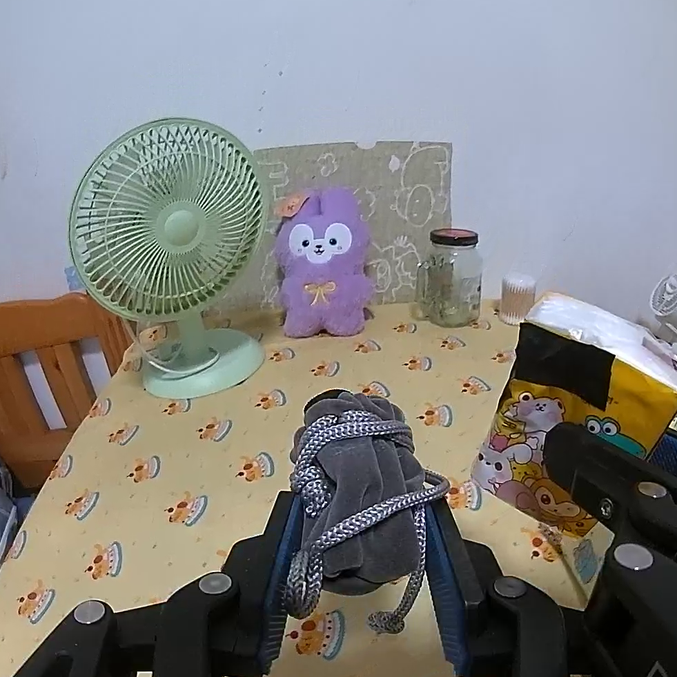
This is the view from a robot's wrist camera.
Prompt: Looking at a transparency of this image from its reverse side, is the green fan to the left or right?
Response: right

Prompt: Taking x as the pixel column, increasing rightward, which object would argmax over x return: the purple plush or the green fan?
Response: the purple plush

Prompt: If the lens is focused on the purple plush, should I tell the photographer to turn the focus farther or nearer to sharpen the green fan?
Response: nearer

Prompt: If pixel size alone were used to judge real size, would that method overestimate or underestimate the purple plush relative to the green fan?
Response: underestimate

